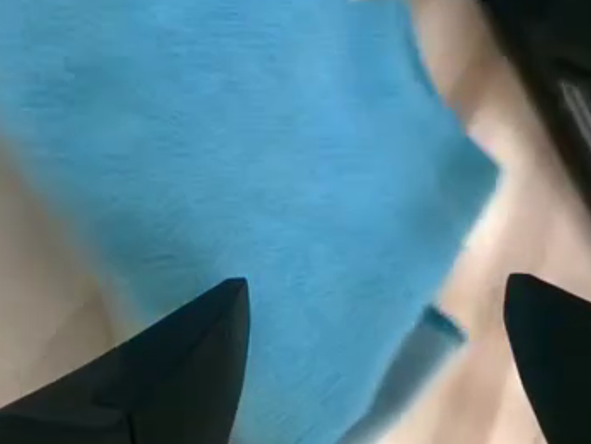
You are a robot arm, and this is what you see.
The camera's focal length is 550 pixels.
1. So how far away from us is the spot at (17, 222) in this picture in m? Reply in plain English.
Maybe 0.12 m.
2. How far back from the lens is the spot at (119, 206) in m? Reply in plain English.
It's roughly 0.12 m from the lens.
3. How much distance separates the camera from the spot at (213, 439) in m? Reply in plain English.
0.08 m, roughly.
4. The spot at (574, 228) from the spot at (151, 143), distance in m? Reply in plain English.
That's roughly 0.27 m.
